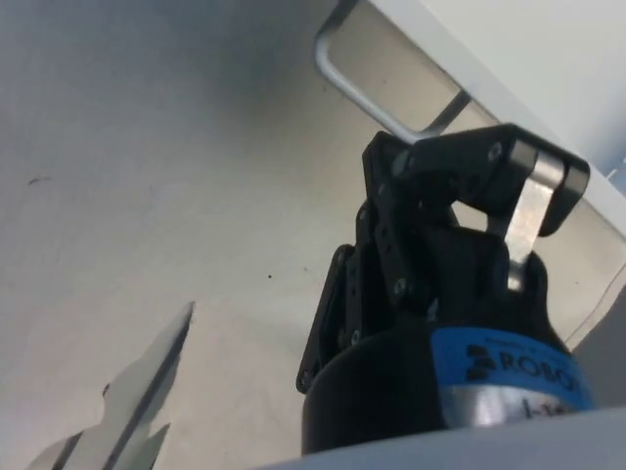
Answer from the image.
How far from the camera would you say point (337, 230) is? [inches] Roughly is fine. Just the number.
21
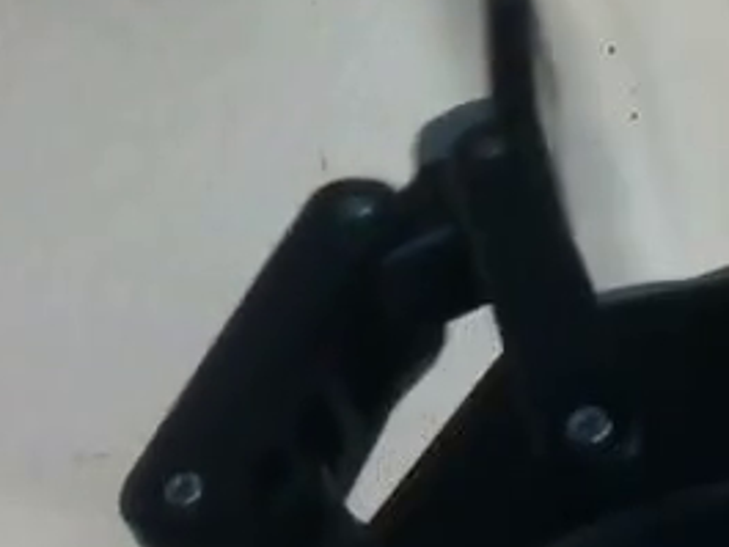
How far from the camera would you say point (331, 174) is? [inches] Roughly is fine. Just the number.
24
